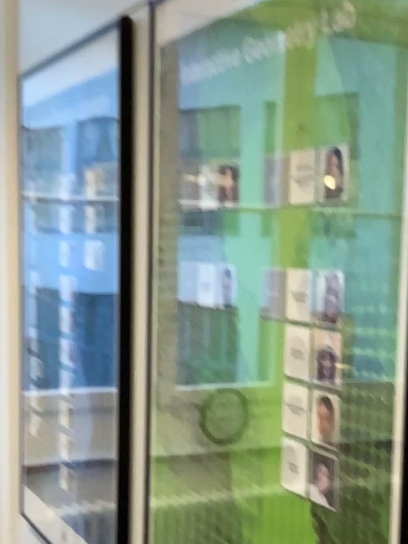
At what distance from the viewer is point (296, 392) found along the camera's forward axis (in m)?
1.41

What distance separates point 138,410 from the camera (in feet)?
6.45

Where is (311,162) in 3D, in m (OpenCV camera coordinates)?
(0.15, -0.15, 1.40)

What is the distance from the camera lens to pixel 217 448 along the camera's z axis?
1688mm

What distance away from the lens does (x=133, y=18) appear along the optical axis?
6.84ft

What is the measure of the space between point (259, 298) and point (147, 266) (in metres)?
0.44

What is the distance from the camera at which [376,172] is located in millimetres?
1245

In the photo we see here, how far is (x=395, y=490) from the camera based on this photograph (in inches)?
47.2

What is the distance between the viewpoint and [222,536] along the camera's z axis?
5.47ft

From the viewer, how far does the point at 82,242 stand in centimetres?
242

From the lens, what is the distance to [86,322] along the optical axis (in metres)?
2.38

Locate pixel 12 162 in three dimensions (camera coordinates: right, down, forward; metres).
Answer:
(-0.53, -0.30, 2.84)

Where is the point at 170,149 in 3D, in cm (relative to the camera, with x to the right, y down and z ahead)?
(-6, -23, 188)
